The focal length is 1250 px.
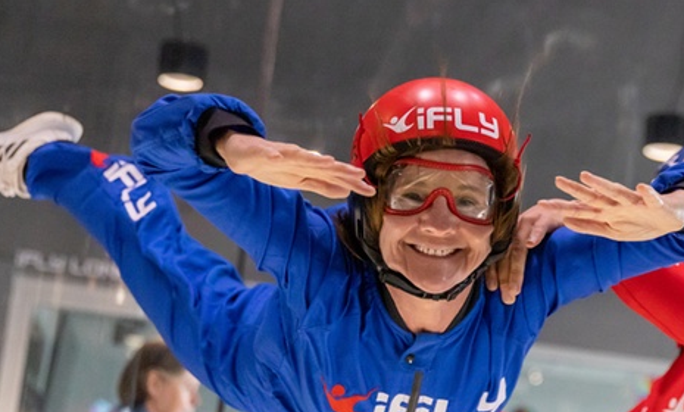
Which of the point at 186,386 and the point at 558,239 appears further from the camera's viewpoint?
the point at 186,386

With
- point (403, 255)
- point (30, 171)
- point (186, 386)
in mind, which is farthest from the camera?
point (186, 386)

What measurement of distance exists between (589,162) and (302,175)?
2348mm

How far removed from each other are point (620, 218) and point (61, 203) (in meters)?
1.36

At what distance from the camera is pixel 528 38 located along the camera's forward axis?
13.0 ft

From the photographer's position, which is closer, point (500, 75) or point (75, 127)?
point (75, 127)

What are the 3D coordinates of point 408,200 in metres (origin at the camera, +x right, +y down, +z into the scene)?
(0.10, -0.01, 1.88)

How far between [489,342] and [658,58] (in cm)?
236

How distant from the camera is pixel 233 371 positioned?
7.32ft

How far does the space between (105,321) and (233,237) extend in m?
1.86

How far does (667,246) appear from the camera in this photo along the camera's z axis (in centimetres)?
182

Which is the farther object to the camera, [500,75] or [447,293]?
[500,75]

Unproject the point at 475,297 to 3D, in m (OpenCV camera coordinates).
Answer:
(0.21, 0.14, 1.95)

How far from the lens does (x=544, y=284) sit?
1960 millimetres

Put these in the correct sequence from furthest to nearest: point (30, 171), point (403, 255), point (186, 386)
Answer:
1. point (186, 386)
2. point (30, 171)
3. point (403, 255)

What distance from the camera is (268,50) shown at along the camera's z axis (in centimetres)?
384

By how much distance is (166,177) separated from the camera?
5.98 ft

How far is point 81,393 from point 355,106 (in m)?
1.15

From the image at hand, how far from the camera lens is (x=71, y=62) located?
380 centimetres

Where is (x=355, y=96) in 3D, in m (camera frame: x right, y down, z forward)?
(0.04, -0.33, 3.79)

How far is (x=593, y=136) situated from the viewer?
3.90m

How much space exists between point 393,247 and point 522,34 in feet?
7.37

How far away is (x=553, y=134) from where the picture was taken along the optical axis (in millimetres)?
3835
